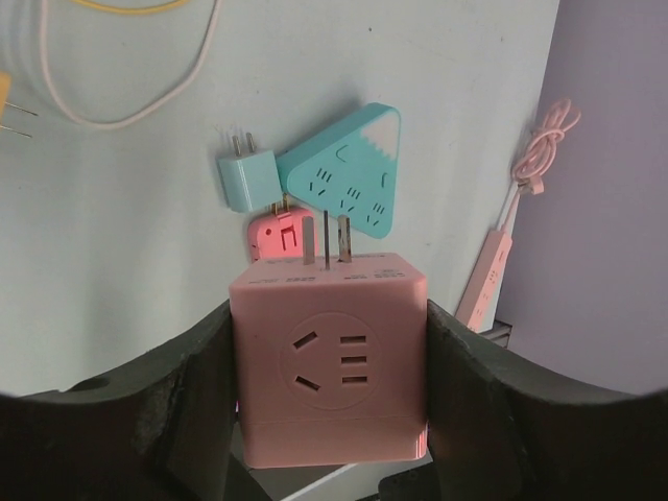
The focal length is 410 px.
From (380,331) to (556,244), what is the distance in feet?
2.468

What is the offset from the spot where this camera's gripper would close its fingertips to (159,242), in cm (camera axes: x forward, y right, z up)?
(15.4, -13.1, 2.6)

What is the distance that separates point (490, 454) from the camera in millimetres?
67

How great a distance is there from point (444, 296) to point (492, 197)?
18.3 centimetres

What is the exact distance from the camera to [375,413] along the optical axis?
12.5cm

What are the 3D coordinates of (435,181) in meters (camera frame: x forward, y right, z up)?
(0.537, 0.129, 0.096)

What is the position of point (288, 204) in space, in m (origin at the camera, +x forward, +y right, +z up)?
(0.375, -0.045, 0.046)

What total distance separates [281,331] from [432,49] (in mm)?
458

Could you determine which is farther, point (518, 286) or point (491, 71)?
point (518, 286)

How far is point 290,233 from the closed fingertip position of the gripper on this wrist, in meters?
0.226

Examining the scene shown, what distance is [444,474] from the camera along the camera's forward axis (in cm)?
9.6

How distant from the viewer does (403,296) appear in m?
0.121

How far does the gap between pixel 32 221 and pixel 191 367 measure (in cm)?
23.0

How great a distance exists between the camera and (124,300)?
0.295m

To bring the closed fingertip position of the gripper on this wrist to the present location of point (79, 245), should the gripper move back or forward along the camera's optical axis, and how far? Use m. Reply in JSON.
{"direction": "forward", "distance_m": 0.118}

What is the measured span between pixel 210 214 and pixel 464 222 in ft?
1.350

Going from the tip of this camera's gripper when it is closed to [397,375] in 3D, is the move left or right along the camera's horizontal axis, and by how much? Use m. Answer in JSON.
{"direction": "right", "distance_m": 0.020}

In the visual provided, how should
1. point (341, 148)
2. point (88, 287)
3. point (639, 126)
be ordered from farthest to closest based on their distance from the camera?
1. point (639, 126)
2. point (341, 148)
3. point (88, 287)

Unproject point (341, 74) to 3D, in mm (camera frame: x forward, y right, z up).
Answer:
(389, 4, 171)

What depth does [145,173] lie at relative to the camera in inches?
11.26

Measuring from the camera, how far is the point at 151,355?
91mm

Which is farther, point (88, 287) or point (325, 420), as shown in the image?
point (88, 287)

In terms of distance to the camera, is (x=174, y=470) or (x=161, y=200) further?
(x=161, y=200)

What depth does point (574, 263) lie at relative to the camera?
0.740 m

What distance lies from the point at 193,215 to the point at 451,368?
0.894ft

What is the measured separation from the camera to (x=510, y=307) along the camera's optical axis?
824 mm

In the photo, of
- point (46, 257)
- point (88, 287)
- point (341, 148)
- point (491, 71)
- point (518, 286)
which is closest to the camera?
point (46, 257)
